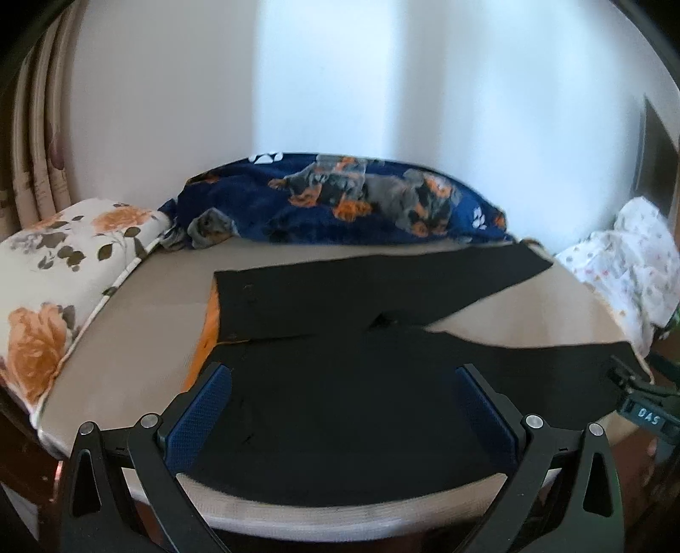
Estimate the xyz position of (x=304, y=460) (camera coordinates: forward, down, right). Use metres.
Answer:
(0.207, 0.163, -0.035)

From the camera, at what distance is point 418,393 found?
0.887 ft

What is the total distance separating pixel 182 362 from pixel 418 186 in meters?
0.57

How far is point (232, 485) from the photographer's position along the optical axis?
0.17m

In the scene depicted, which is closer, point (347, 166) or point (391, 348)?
point (391, 348)

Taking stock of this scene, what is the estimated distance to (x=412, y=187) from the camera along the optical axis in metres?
0.54

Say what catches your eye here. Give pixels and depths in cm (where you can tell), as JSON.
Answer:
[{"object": "floral pillow", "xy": [59, 277]}, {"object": "black pants", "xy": [340, 382], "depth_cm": 28.2}]

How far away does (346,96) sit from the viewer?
51.9 cm

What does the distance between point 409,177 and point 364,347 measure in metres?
0.44

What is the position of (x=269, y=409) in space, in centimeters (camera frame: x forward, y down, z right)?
(24.9, 12.9, -7.6)

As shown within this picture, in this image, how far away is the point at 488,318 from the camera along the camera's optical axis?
392 mm

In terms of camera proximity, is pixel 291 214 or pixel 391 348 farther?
pixel 291 214

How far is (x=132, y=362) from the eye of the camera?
0.915ft

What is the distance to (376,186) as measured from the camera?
0.55 metres

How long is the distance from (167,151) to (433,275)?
758 millimetres

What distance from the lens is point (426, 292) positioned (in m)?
0.43

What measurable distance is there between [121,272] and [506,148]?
1.07m

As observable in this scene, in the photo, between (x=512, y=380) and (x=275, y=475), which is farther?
(x=512, y=380)
